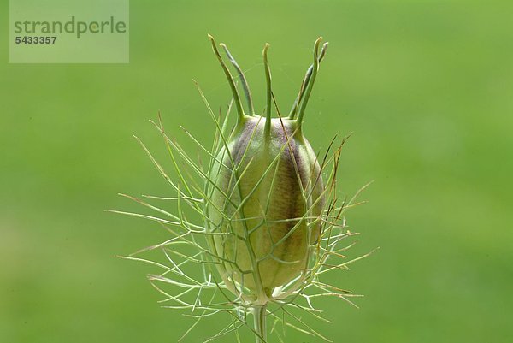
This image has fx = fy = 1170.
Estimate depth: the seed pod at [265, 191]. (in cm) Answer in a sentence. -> I'd say 18.9 centimeters.
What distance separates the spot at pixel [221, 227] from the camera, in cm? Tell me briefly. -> Roughly 19.3 centimeters.
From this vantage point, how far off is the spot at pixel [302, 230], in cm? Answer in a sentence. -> I'd say 19.3 centimeters.
